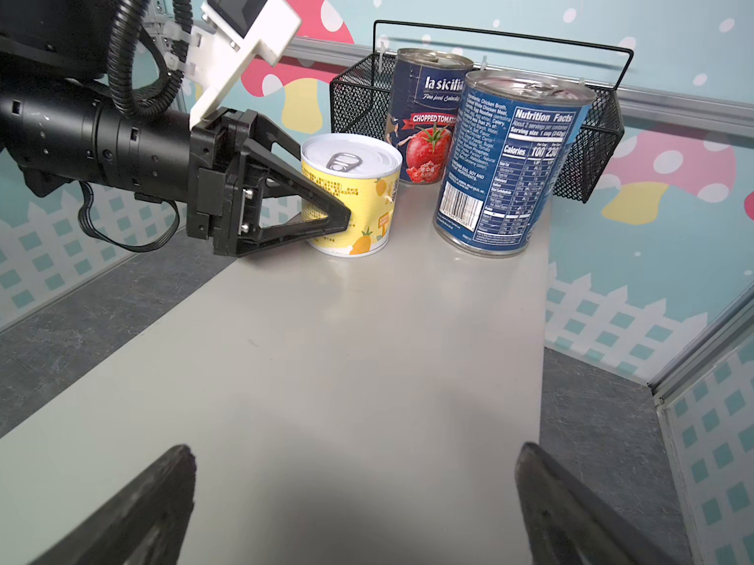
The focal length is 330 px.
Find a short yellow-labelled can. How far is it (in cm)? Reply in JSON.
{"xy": [351, 198], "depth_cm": 22.5}
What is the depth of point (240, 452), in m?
0.142
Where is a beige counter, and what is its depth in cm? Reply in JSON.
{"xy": [325, 356], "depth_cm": 18.4}
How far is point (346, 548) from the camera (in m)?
0.121
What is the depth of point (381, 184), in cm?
22.5
